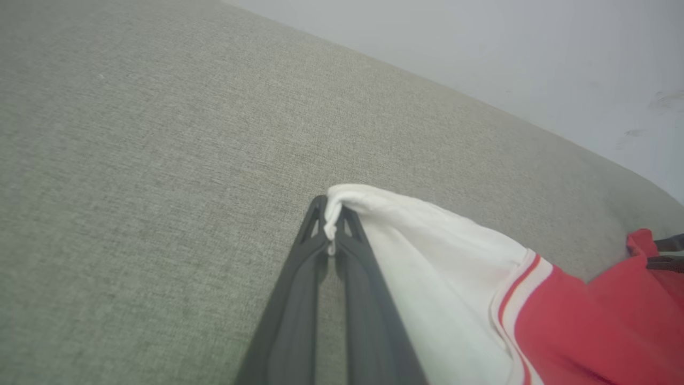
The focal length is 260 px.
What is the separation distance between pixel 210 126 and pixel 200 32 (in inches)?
5.89

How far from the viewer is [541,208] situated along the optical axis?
0.240 metres

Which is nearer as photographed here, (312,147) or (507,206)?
(312,147)

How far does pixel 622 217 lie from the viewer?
28.7 centimetres

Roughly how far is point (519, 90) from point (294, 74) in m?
0.565

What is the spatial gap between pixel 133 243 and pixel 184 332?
0.164 ft

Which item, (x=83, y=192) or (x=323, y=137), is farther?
(x=323, y=137)

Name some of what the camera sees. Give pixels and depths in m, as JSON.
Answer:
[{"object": "pale wall", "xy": [534, 59], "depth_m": 0.529}]

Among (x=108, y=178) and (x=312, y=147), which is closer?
(x=108, y=178)

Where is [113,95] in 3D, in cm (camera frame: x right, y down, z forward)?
(-15.7, -6.1, 17.1)

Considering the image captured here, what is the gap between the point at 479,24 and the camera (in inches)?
19.58

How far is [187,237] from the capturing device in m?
0.132

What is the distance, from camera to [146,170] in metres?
0.146

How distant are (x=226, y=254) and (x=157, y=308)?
0.036 metres

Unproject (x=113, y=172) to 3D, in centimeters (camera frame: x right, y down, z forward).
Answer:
(-12.6, -0.6, 13.9)

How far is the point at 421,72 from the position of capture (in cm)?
57.4

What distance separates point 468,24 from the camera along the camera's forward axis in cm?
49.9

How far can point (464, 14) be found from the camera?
0.489m
